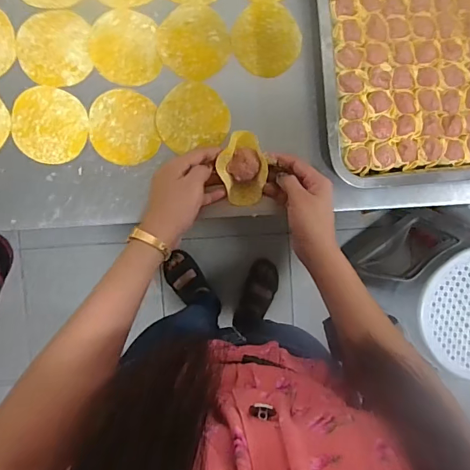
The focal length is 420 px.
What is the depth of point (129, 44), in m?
0.48
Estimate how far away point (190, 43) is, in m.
0.48
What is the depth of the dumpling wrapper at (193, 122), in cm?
49.3
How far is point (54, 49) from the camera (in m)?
0.47
